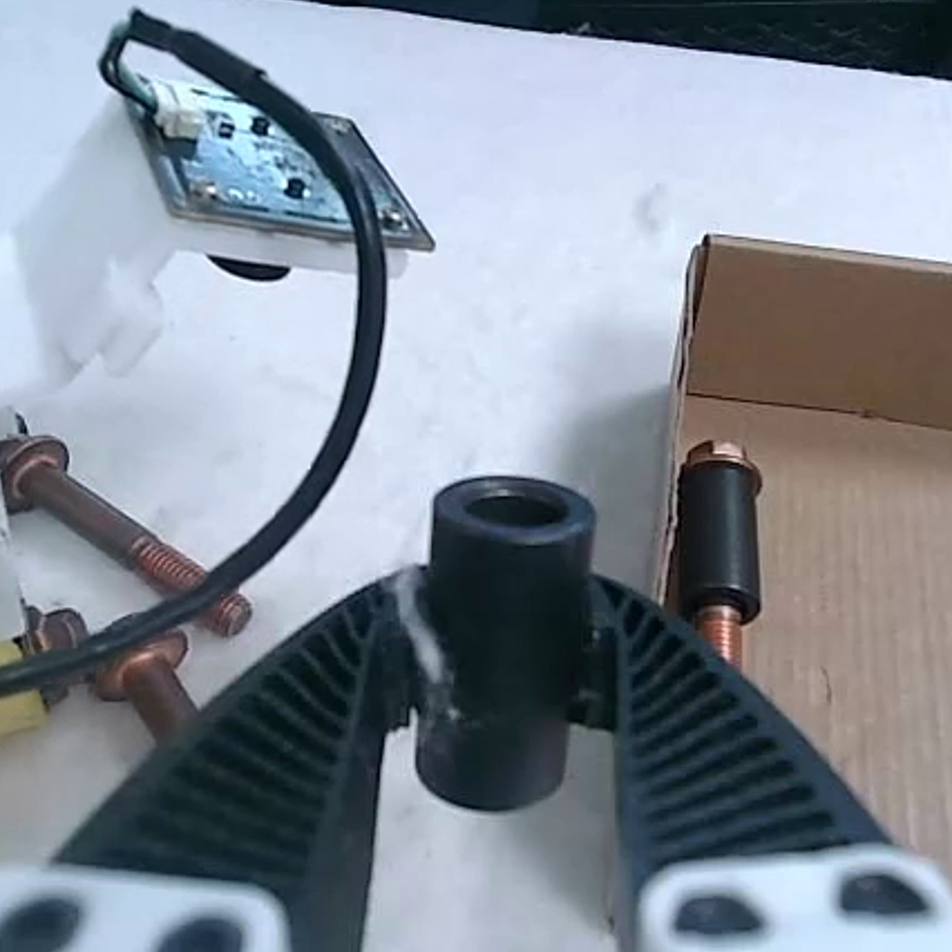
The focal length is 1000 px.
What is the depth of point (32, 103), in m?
0.433
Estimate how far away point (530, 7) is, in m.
0.608
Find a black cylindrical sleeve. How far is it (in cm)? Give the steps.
Location: (506, 535)
Edge pixels: (492, 810), (514, 480)
Span in pixels = √((514 - 492)² + (810 - 480)²) = 331 px
True span ≈ 4.1 cm
Depth = focal length · true span / span in pixels = 1000 · 4.1 / 331 = 12.4 cm
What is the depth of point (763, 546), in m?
0.287
